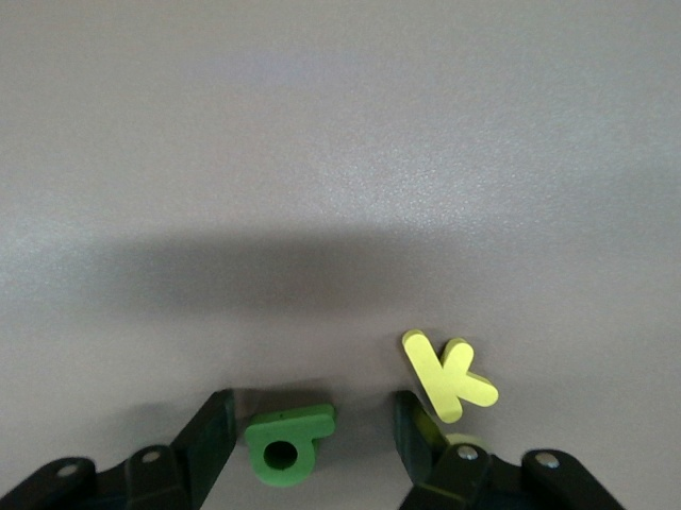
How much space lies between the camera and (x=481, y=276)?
145 millimetres

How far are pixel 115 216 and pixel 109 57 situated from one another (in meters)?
0.056

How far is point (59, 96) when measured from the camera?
0.477ft

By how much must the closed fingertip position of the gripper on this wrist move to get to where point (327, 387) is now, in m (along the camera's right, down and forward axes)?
(0.005, -0.013, -0.015)

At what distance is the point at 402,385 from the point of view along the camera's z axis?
14.8 cm

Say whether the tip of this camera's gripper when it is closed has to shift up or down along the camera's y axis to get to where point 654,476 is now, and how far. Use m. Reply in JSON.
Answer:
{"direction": "down", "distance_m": 0.019}

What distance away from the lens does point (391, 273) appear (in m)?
0.146

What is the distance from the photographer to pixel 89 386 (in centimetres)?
15.1

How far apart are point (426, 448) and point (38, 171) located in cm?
16.1

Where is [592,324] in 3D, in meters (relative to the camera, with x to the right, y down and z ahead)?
(0.088, 0.024, 0.144)

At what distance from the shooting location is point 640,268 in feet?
0.468

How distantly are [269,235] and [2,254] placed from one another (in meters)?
0.099

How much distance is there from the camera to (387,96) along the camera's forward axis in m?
0.142

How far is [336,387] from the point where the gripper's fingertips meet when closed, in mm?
22

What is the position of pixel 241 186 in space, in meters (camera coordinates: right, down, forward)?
(-0.036, -0.025, 0.145)

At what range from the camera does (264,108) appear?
0.471ft

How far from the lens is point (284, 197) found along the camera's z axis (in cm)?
14.5

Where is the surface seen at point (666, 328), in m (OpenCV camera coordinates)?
(0.114, 0.025, 0.143)

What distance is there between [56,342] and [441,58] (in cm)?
17.2

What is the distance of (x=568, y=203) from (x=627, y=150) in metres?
0.027

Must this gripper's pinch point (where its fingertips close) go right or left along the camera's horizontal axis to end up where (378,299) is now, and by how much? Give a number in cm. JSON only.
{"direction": "right", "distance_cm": 2.3}

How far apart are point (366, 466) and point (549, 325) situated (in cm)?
8.3
